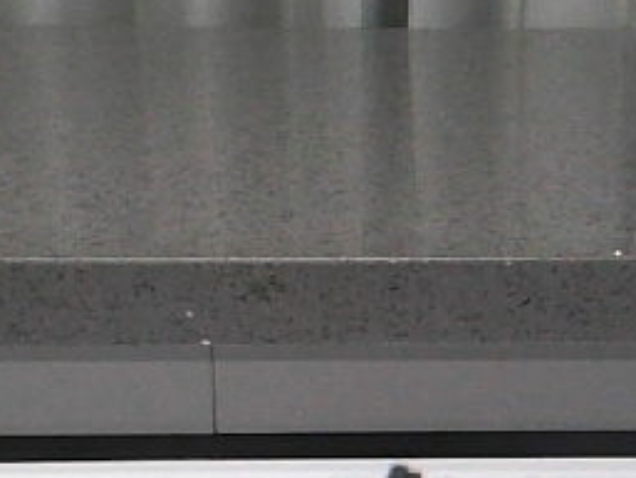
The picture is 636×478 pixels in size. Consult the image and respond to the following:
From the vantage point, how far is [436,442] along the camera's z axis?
55.4cm

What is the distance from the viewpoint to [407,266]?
510 millimetres

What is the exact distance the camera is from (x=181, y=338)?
0.526m

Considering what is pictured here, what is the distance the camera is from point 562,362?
533 mm

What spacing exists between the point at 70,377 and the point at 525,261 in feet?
0.679

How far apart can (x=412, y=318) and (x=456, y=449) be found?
0.248ft

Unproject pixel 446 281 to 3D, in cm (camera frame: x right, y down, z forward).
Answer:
(5.5, 1.8, 51.2)

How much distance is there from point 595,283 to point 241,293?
151mm

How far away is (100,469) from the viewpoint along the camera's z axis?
54.0 cm

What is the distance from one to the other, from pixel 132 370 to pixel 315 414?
84 mm

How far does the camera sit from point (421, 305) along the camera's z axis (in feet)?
1.695

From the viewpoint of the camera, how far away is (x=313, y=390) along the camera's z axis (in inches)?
21.42

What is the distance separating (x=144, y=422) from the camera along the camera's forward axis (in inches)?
21.73

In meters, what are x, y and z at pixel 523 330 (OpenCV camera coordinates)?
(0.089, 0.039, 0.518)

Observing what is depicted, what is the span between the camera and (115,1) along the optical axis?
115.7 centimetres

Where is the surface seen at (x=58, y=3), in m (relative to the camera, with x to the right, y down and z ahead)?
(-0.236, -0.214, 1.135)

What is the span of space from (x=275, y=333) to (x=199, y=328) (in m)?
0.033
